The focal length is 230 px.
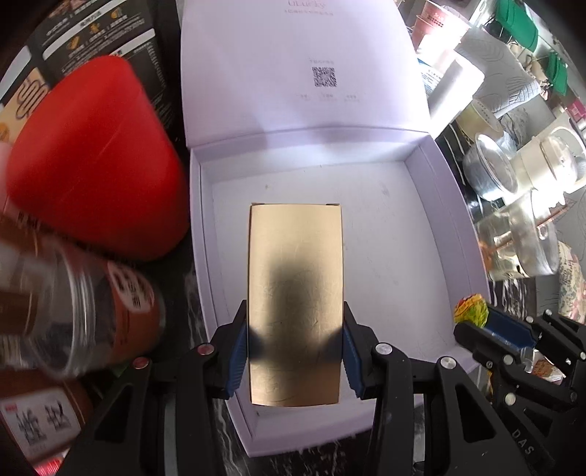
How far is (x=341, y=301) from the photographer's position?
0.100 meters

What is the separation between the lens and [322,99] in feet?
0.479

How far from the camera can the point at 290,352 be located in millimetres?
95

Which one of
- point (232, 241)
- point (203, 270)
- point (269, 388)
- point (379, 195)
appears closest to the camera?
point (269, 388)

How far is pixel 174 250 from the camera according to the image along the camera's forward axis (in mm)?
182

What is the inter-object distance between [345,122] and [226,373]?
0.593ft

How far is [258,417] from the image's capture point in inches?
5.87

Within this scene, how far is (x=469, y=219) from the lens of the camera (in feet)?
0.501

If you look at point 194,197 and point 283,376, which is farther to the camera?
point 194,197

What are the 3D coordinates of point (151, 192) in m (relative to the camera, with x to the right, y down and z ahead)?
(-0.085, -0.034, 0.114)

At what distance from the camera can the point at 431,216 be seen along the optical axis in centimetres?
20.2

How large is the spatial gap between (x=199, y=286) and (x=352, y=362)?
9.1cm

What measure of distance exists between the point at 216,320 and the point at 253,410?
91 millimetres

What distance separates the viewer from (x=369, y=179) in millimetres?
211

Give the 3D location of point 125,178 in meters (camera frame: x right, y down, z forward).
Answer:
(-0.086, -0.036, 0.089)

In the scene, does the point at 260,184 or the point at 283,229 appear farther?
the point at 260,184

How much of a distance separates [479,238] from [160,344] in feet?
1.097
